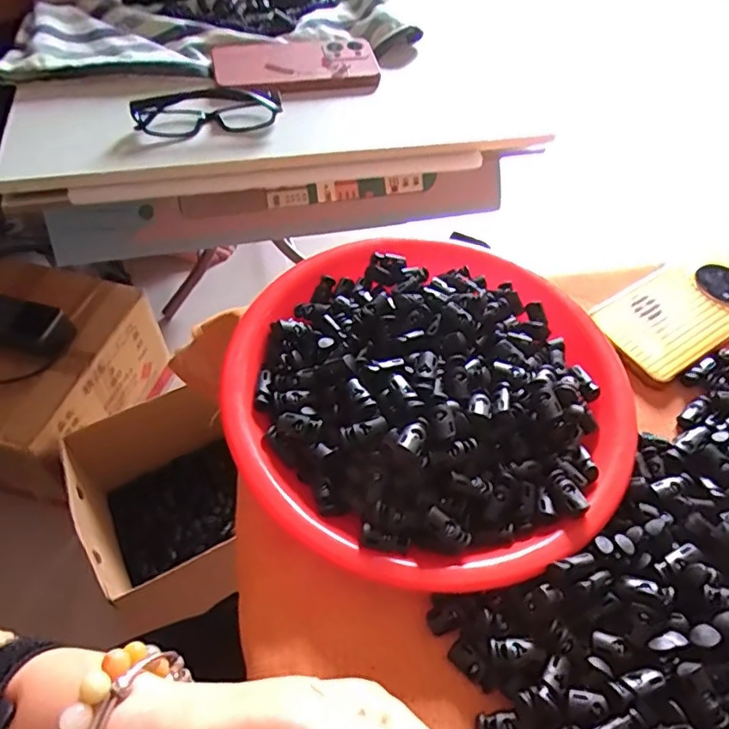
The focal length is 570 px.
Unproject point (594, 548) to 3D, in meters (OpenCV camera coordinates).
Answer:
(0.127, 0.102, 0.315)

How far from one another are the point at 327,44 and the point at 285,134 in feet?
0.52

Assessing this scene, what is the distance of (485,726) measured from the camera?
274 mm

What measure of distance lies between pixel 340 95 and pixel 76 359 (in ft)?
1.63

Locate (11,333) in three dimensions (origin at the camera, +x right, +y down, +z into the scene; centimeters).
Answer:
(-47.3, -4.2, 76.4)

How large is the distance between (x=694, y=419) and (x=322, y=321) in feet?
0.86

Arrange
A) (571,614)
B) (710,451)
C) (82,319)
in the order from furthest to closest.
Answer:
(82,319)
(710,451)
(571,614)

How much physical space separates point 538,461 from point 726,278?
0.26m

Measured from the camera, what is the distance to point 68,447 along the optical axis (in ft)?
2.34

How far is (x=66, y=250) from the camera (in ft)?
1.93

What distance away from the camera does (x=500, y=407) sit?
0.33 meters

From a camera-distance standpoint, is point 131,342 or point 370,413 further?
point 131,342

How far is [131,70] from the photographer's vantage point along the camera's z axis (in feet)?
1.88

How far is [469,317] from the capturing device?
1.284 ft

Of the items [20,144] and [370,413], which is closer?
[370,413]

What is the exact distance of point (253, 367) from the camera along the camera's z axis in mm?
372

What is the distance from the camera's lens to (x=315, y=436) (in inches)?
13.21

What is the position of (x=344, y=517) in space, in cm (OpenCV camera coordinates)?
(-1.1, 8.7, 32.1)

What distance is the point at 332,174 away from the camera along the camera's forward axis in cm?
53.7

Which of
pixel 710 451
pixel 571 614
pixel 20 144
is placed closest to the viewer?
pixel 571 614

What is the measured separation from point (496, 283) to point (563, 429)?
0.442 ft

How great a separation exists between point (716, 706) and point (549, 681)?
76mm
